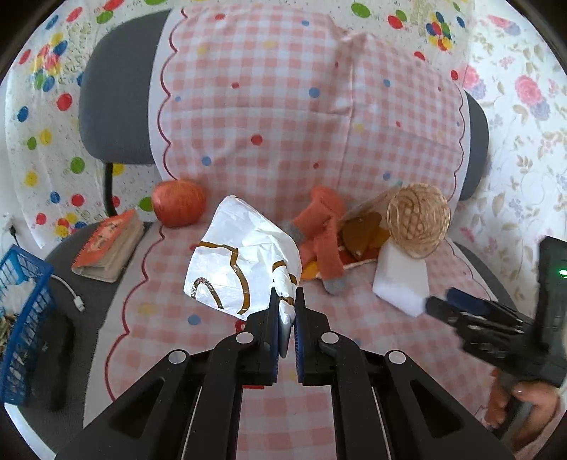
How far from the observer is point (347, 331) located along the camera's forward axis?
188mm

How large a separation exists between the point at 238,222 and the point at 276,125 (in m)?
0.18

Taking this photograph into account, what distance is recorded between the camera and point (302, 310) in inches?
3.71

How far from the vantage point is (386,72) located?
0.780 feet

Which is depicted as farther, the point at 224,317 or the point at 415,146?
the point at 415,146

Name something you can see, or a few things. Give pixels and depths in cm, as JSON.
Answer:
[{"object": "pink checked cloth", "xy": [354, 333], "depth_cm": 18.8}]

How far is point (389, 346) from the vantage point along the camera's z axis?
0.579 ft

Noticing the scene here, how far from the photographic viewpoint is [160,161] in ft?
0.89

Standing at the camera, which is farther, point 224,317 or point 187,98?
point 187,98

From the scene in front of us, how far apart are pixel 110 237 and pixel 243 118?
223 millimetres

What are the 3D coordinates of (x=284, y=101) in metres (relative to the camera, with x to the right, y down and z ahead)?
(-0.002, -0.177, 0.236)

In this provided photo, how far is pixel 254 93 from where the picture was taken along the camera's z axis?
0.748 ft

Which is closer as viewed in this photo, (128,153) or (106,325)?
(106,325)

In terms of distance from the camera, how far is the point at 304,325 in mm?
84

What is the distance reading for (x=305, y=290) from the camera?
0.22 m

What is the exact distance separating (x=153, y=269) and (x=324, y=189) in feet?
0.85

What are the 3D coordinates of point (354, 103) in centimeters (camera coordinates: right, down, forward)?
(9.8, -19.5, 25.5)

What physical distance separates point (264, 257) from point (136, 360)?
14.9 cm
